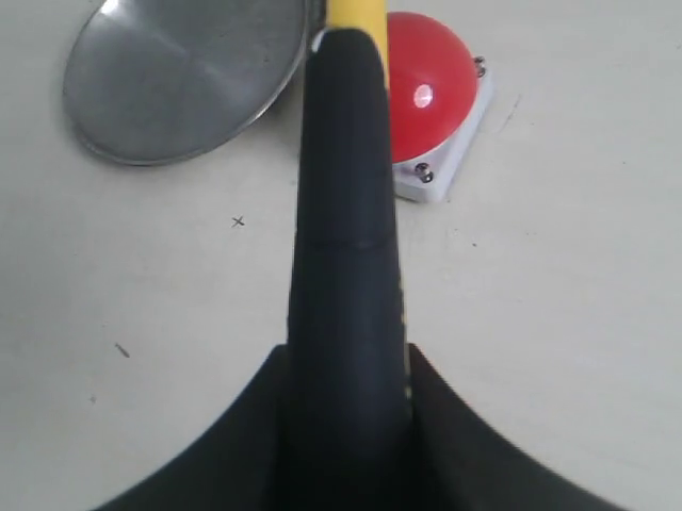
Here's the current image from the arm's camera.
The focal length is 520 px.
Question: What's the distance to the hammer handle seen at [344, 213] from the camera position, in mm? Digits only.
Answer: 82

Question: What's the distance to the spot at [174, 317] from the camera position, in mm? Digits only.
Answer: 321

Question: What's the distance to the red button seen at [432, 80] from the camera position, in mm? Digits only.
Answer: 258

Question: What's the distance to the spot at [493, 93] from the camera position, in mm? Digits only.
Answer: 310

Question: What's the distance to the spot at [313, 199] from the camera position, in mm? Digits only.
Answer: 85

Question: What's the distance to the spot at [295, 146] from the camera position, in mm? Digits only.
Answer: 339

